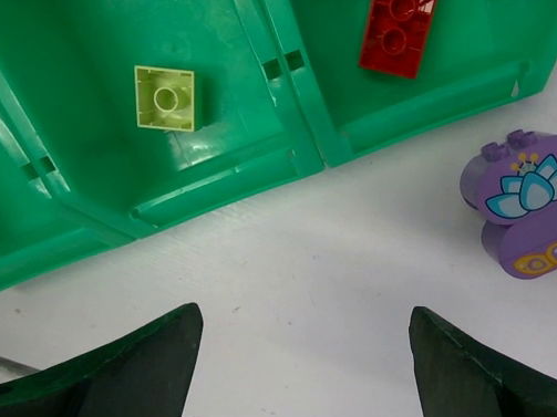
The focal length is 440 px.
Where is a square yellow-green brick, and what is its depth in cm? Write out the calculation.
Position in the image: (166, 95)
Edge pixels: (167, 69), (167, 129)
Apparent size = 129 - 69 = 60 px
True size ≈ 3.2 cm
Distance from the camera = focal length * true size / apparent size = 440 * 3.2 / 60 = 23.5 cm
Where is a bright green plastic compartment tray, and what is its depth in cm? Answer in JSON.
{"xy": [62, 181], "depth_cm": 19.9}
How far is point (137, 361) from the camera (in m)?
0.10
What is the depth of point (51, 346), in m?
0.33
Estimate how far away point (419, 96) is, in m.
0.22
